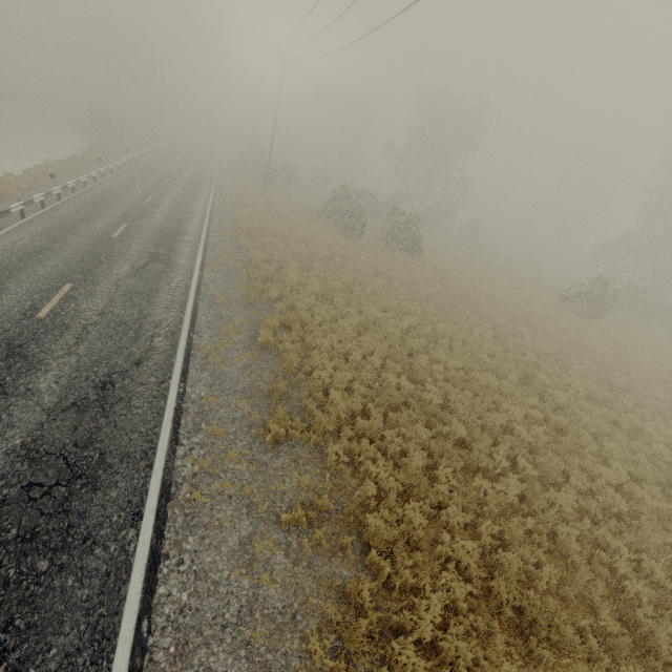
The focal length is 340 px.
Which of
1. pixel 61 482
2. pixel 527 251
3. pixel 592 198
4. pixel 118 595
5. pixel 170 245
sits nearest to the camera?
pixel 118 595

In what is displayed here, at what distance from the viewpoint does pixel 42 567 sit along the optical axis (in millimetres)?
4652

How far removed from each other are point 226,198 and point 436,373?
24434mm

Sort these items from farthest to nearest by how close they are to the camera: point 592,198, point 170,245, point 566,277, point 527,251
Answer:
point 592,198, point 527,251, point 566,277, point 170,245

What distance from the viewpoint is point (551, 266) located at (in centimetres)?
3484

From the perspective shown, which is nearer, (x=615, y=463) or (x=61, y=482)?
(x=61, y=482)

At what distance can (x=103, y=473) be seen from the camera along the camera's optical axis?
598cm

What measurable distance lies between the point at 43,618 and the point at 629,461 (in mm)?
13550

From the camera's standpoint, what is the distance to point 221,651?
4.51 meters

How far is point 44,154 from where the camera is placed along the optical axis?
2955 centimetres

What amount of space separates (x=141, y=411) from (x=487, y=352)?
12.8 m

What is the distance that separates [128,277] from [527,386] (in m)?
15.1

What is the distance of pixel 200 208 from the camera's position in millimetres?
23234

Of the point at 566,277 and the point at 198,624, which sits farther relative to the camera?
the point at 566,277

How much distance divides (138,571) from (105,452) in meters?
2.38

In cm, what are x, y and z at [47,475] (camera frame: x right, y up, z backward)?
(-489, -236, -570)

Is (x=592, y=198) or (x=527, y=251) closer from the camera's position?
(x=527, y=251)
